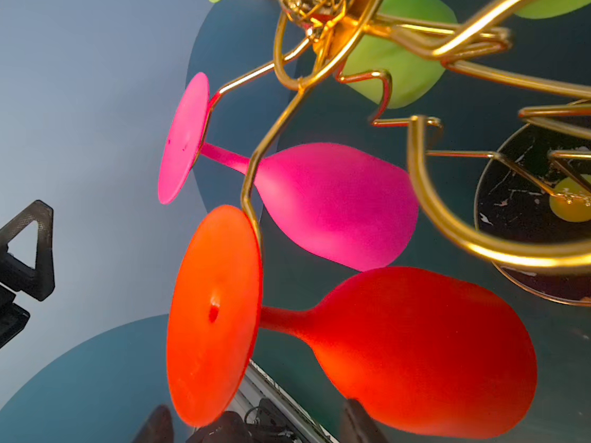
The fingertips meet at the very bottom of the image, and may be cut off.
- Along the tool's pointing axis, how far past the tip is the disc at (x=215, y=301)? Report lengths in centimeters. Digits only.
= 4.8
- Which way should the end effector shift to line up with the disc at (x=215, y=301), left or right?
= left
